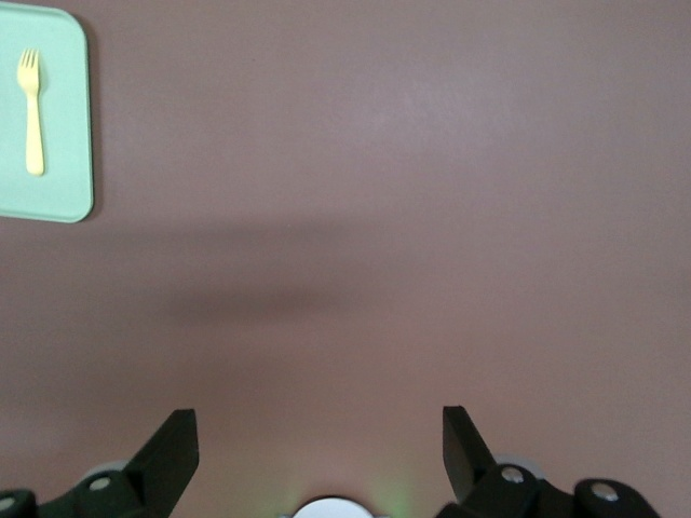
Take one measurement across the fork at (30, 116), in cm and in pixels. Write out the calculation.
Physical size ~ 15.9 cm
Opposite edges: (27, 49), (33, 175)
Size in pixels = sqrt((33 - 27)**2 + (175 - 49)**2) = 126 px
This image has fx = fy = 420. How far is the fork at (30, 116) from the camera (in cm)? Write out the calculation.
Distance = focal length * physical size / size in pixels = 420 * 15.9 / 126 = 53.0 cm
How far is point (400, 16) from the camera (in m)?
0.504
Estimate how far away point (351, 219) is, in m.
0.562
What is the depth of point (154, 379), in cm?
62.8
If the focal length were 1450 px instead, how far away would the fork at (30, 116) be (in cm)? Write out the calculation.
Distance = focal length * physical size / size in pixels = 1450 * 15.9 / 126 = 183.0 cm
